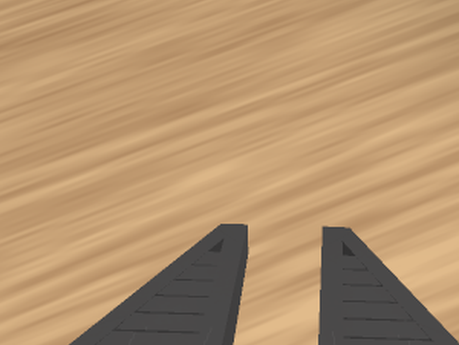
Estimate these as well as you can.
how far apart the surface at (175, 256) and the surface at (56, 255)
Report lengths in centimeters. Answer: 3.0 centimeters.
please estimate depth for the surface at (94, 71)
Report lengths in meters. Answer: 0.211 meters.
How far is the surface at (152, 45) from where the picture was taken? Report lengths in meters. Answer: 0.211 meters.
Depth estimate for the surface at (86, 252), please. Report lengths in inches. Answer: 7.6 inches.
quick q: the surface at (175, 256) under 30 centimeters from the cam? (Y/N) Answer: Y.
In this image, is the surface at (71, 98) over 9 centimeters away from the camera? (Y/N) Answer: Y.
